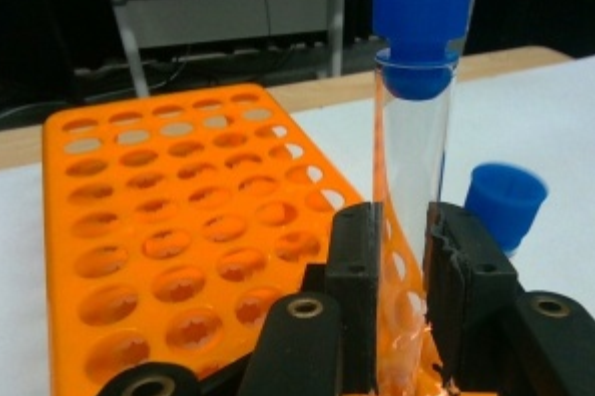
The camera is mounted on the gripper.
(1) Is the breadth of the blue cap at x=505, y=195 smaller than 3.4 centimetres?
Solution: Yes.
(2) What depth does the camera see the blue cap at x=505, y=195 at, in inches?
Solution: ~3.6 inches.
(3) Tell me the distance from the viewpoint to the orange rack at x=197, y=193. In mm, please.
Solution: ~194 millimetres.
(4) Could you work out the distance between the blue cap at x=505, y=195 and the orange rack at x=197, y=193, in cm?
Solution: ~14.6 centimetres.
